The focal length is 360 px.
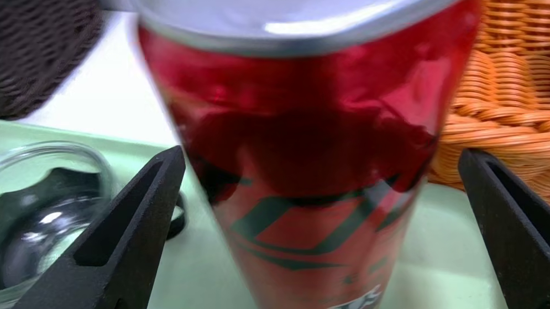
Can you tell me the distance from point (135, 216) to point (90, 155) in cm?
10.1

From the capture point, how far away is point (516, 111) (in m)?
0.115

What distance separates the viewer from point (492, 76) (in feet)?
0.773

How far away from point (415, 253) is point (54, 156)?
7.31 inches

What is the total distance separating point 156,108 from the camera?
26.9cm

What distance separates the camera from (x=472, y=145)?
11.6 centimetres

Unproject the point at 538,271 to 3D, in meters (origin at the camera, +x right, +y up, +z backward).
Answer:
(0.056, -0.025, -0.072)

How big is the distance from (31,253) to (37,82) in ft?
0.478

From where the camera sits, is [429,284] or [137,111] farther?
[137,111]

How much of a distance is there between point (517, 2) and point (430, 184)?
14.8cm

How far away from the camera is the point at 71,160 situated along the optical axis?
0.179 metres

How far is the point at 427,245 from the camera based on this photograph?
0.583 ft

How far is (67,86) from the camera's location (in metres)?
0.295

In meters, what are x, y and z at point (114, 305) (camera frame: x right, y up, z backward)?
(-0.032, -0.030, -0.071)

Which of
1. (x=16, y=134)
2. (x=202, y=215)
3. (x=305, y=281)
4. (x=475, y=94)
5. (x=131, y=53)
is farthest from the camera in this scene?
(x=131, y=53)

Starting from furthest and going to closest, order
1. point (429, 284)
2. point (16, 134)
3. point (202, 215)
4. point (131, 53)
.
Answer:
point (131, 53), point (16, 134), point (202, 215), point (429, 284)

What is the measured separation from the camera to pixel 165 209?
10.3 cm

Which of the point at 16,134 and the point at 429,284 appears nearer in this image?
the point at 429,284

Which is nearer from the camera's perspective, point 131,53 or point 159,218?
point 159,218

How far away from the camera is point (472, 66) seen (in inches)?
9.61

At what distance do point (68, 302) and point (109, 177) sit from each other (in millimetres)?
106

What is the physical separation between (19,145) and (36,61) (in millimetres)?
61

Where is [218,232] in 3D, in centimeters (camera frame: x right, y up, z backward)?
(-3.1, -4.3, -19.4)
